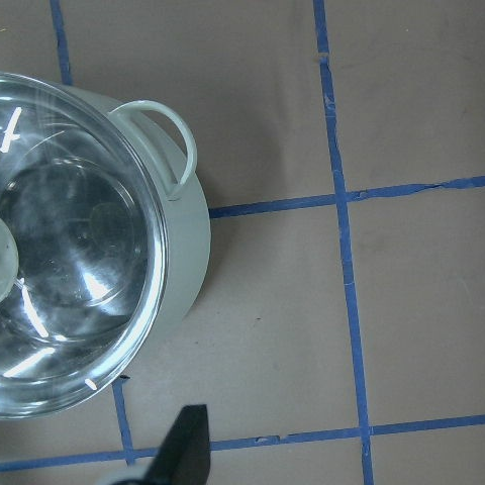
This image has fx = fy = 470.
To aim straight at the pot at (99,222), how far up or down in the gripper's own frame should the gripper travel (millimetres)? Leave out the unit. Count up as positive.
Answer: +46
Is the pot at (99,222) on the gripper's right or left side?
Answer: left
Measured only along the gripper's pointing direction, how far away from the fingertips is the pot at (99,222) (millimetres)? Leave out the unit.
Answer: 264
